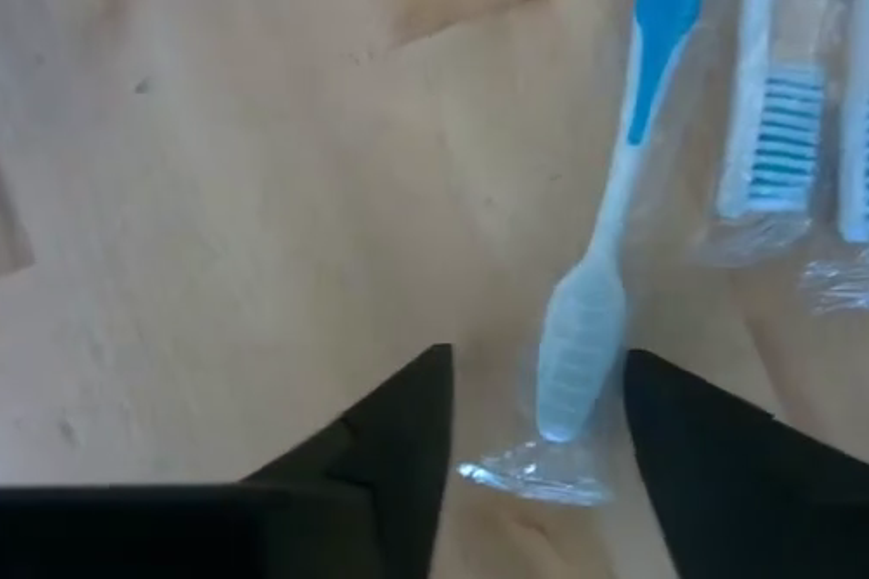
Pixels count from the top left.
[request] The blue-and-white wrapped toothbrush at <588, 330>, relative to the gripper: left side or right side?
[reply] Right.
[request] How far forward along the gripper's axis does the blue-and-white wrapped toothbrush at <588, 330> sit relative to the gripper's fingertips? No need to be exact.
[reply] About 0.01 m.
